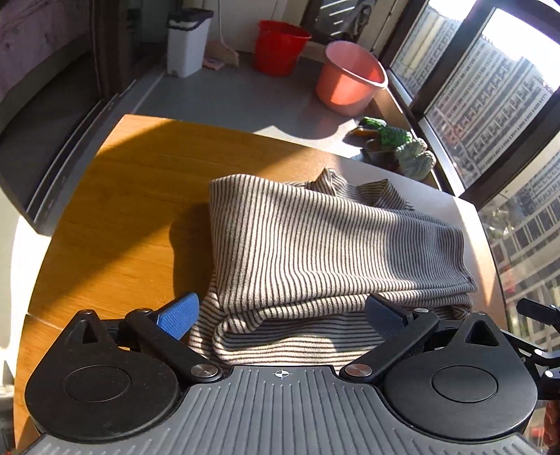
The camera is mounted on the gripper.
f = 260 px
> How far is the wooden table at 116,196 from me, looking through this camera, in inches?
The depth is 8.2 inches.
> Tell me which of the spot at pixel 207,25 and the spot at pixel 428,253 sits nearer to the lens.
The spot at pixel 428,253 is the nearer one.
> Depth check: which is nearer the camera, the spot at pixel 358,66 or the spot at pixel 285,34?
Pretty sure it's the spot at pixel 285,34.
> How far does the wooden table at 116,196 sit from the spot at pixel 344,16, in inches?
Around 75.5 inches.
